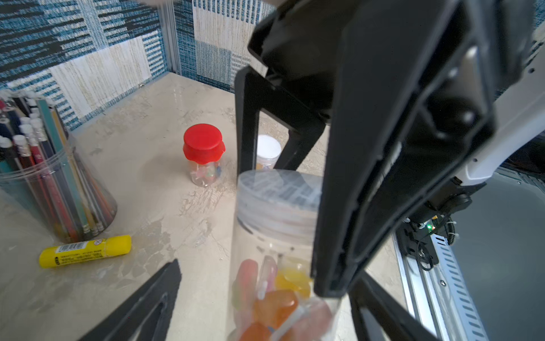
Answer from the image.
Is the spot at x=425, y=237 nearer to the point the photo was taken from than the yellow glue stick at x=85, y=250? (Y/N)
N
Say the depth of the red-lidded jar at x=203, y=154.
Around 316 mm.
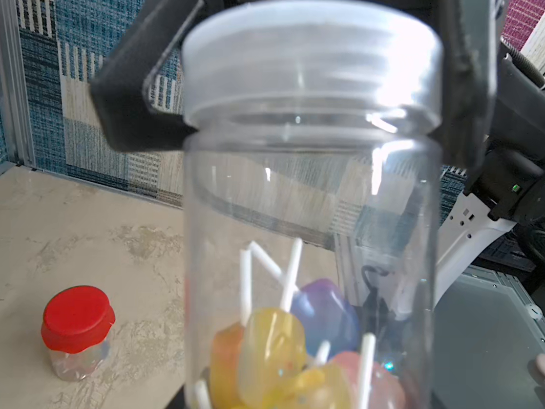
Is the spot at x=22, y=207 nearer to the point the photo was taken from than the jar at x=308, y=221? (Y/N)
N
Say the depth of the spot at x=76, y=321.
Around 405 mm.
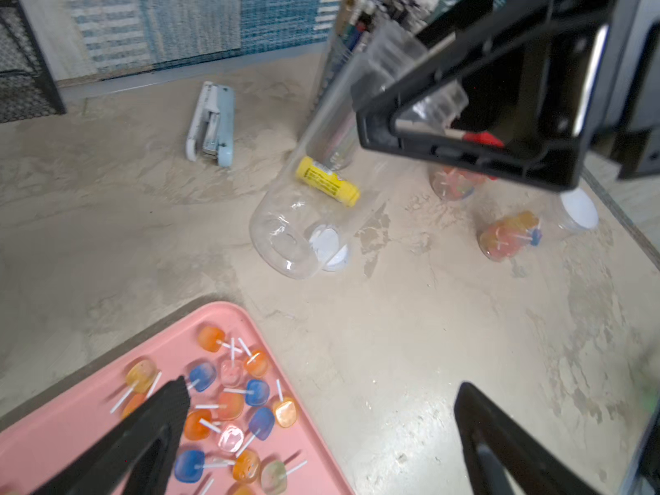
Is the spot at x=591, y=143 nearer to the point the photo was taken from than the spot at x=524, y=406? (Y/N)
Y
Say the depth of the spot at x=222, y=68.
Around 385 mm.
